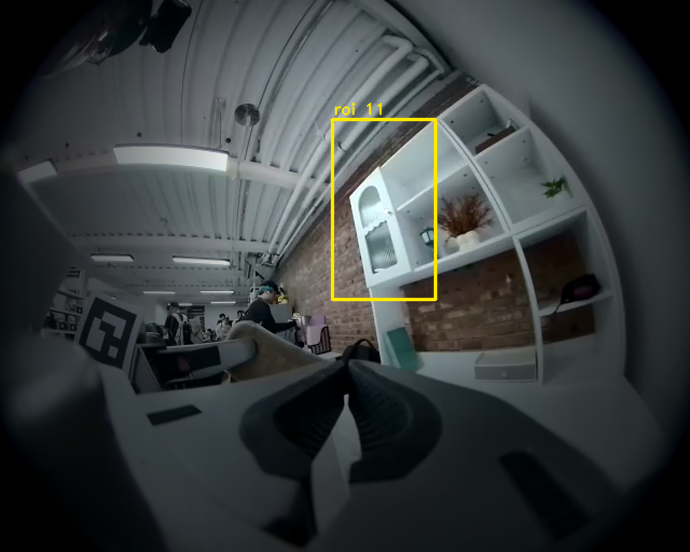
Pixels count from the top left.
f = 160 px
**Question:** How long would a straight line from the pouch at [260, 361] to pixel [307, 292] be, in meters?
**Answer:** 2.26

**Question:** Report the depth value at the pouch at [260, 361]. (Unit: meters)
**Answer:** 0.16

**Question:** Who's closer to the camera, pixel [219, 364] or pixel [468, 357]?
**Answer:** pixel [219, 364]

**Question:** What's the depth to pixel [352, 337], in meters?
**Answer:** 1.49

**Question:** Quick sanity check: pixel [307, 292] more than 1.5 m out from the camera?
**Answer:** yes

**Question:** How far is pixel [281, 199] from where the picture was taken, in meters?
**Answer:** 2.23

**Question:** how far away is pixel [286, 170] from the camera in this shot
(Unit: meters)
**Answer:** 1.72

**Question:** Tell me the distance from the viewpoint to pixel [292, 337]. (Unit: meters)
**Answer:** 2.59

